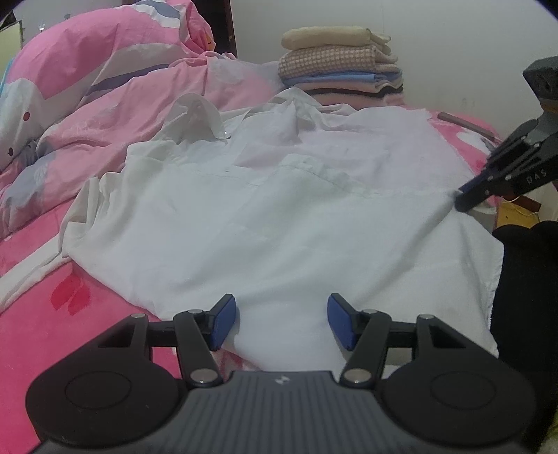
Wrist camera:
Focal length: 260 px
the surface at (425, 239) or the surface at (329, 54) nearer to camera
the surface at (425, 239)

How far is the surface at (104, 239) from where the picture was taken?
24.0 cm

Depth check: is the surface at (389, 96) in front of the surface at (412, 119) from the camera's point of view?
nope

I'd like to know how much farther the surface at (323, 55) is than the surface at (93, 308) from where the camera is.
33.9 cm

